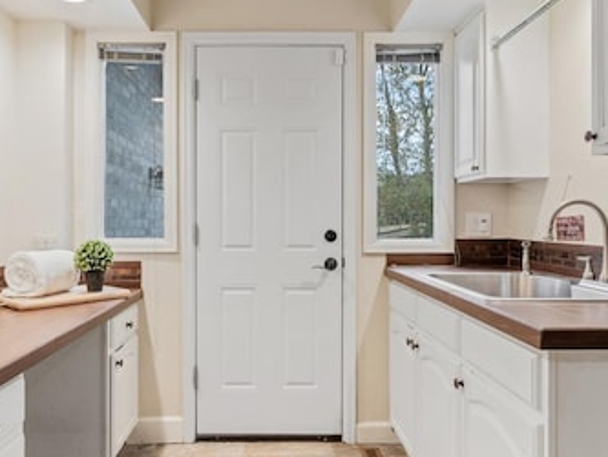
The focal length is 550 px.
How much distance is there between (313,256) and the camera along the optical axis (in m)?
2.85

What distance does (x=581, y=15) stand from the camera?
7.31 ft

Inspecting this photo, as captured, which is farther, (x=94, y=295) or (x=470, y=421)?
(x=94, y=295)

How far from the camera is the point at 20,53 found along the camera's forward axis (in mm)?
2591

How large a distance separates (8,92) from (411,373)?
225 centimetres

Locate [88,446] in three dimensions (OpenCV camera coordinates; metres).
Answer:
(-0.92, 0.93, 2.29)

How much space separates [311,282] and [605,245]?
136cm

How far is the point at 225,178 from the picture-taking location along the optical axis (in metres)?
2.81

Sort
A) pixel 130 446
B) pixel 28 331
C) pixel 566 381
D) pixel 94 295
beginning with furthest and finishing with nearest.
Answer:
pixel 130 446
pixel 94 295
pixel 28 331
pixel 566 381

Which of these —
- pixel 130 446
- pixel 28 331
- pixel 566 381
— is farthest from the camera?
pixel 130 446

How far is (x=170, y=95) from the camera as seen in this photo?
2.79m

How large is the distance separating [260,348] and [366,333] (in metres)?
0.56

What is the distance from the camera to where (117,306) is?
2.25 metres

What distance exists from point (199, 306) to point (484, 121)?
1.65m

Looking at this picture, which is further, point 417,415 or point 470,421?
point 417,415

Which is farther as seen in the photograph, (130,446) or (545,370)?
(130,446)

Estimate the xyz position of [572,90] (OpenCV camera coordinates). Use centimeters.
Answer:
(110, -57, 231)

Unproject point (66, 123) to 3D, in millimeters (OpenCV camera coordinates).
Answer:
(-1189, -525, 2672)

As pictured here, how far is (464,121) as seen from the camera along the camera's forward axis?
9.01 feet

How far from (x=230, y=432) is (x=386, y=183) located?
5.03 feet

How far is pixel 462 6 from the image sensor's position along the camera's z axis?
8.33 feet

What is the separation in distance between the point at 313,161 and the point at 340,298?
2.38 feet

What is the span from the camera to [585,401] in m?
1.23
